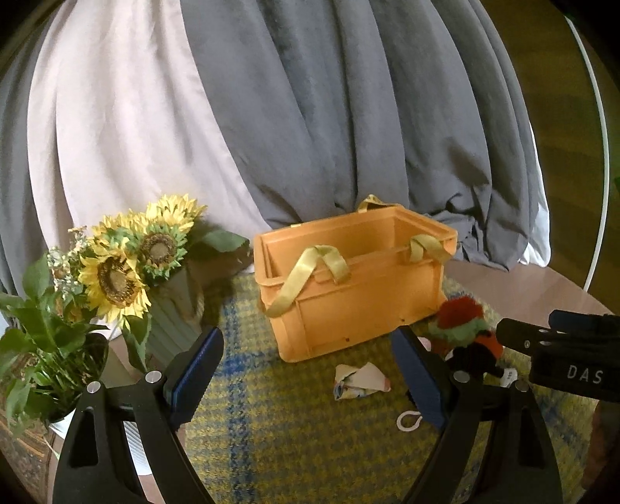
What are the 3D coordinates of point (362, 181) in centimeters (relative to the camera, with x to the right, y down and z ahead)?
(10.7, -16.0, 43.7)

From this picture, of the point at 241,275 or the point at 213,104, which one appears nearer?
the point at 213,104

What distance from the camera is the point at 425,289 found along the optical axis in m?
0.336

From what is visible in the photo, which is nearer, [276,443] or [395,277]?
[276,443]

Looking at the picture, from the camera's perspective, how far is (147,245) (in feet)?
0.741

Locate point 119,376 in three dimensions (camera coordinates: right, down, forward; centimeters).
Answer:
(-19.5, 11.8, 16.8)

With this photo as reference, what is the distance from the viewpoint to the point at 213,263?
1.501 feet

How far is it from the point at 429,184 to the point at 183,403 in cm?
58.0

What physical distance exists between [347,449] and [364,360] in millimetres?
134

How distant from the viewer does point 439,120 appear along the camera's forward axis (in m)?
0.362

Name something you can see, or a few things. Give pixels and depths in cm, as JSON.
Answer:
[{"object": "orange crate", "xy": [348, 287], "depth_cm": 29.4}, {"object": "grey curtain", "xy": [348, 116], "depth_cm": 38.6}, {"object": "sunflowers", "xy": [128, 259], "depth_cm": 18.9}]

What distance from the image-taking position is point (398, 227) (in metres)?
0.444

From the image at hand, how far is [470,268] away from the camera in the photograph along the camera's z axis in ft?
1.522

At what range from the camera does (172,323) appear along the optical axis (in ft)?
0.967

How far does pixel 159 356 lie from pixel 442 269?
0.463 meters

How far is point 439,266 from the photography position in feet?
1.018

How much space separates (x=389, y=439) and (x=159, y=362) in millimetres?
390

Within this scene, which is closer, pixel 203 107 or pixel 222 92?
pixel 222 92
